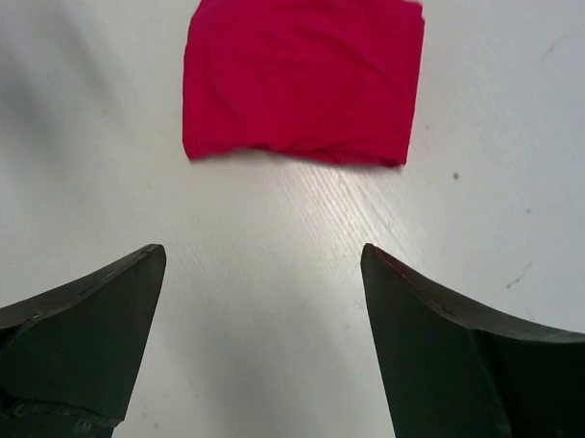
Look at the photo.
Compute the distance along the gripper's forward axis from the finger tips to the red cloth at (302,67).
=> 254 millimeters
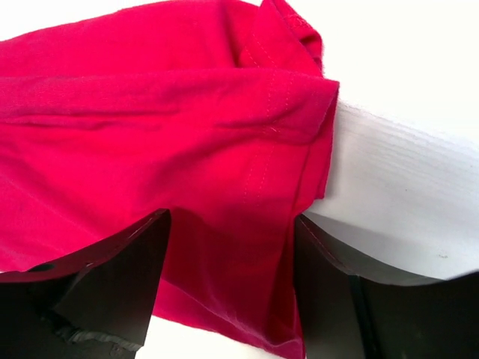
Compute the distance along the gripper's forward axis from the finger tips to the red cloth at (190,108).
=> 29 millimeters
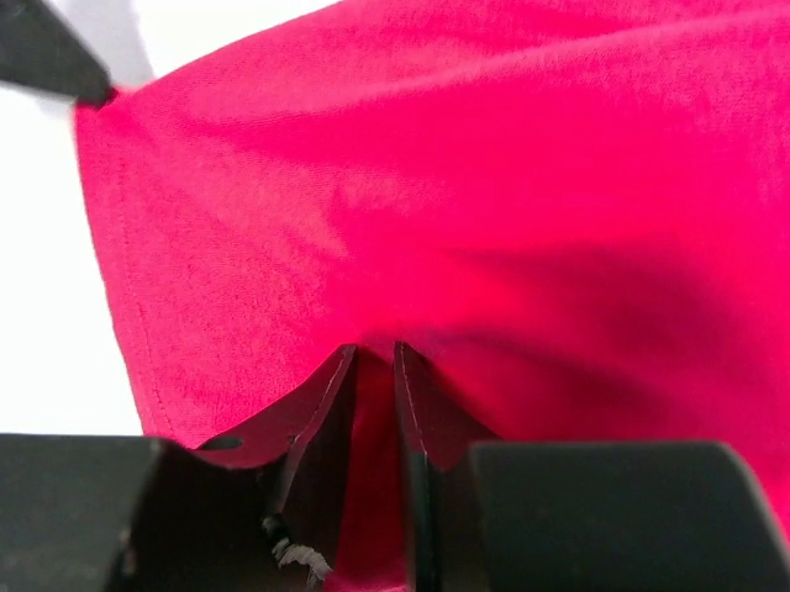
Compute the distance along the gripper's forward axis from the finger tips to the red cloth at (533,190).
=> 17 millimeters
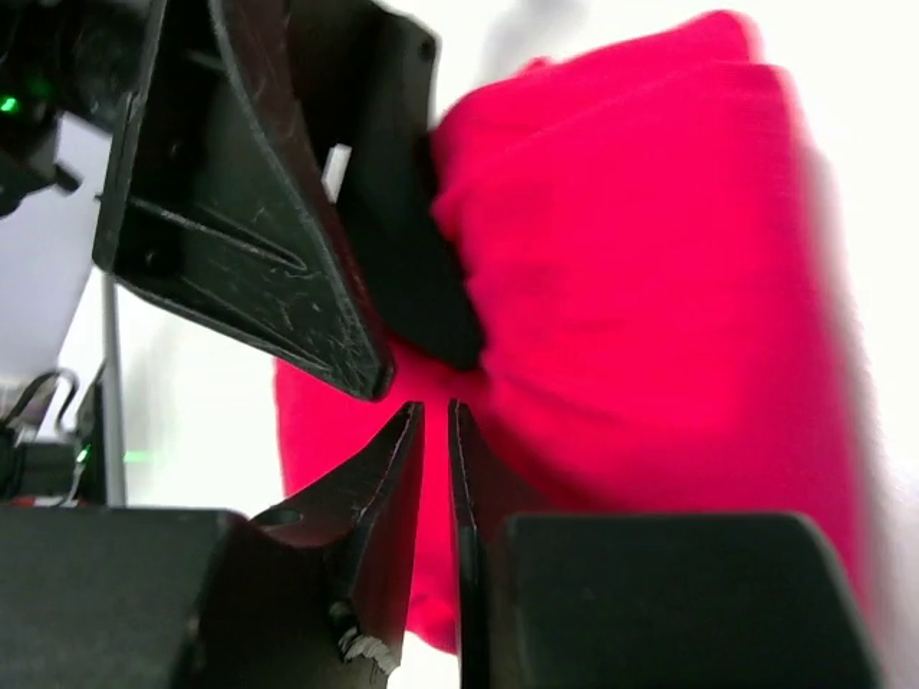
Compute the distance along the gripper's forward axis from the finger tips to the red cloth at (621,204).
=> 42 millimeters
